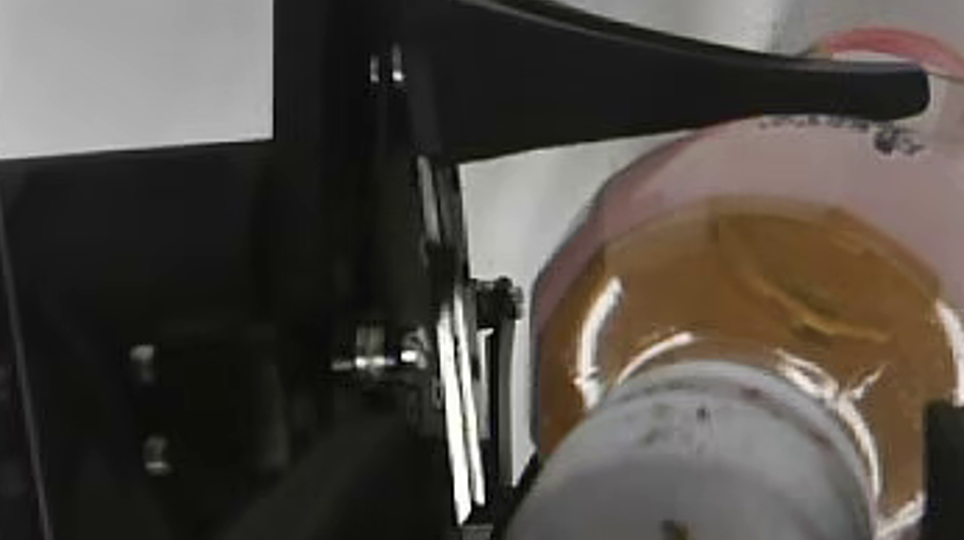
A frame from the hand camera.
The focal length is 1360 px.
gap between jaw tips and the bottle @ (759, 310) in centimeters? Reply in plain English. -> About 2.1 cm straight-line.
